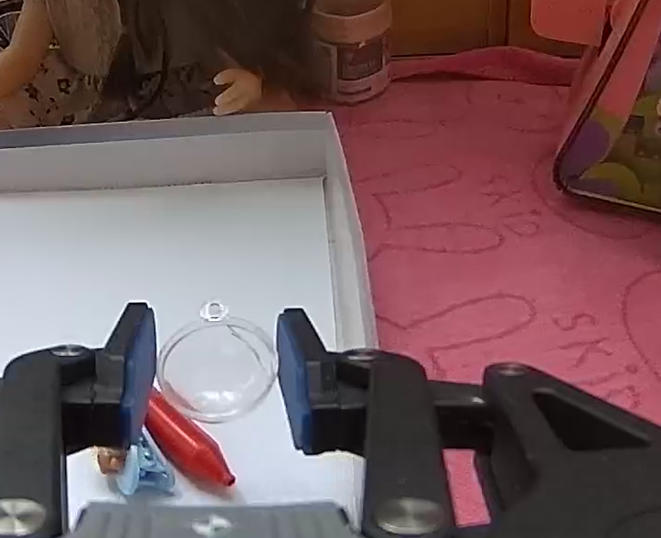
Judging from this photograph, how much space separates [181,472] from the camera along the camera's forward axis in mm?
196

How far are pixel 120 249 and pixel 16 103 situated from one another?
137 mm

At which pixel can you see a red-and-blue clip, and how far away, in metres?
(140, 470), 0.185 metres

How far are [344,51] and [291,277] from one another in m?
0.169

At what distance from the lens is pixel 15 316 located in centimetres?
24.9

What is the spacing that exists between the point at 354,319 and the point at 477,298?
0.065m

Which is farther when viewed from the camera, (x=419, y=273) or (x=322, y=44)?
(x=322, y=44)

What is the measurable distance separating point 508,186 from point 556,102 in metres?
0.107

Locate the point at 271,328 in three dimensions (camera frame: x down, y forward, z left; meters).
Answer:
(0.022, 0.247, 0.021)

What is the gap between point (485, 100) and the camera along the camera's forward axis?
403mm

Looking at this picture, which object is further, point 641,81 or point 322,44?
point 322,44

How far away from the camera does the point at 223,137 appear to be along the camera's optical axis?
31.5 centimetres

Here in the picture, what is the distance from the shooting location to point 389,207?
31.4 cm

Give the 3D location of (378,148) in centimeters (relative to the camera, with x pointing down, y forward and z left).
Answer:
(-6.3, 36.0, -2.6)

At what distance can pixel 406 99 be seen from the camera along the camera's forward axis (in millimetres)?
407

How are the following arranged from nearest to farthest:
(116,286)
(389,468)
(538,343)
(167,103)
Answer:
(389,468), (538,343), (116,286), (167,103)

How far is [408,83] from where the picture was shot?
1.401ft

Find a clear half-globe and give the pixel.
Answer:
[218, 362]

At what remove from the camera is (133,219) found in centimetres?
30.2
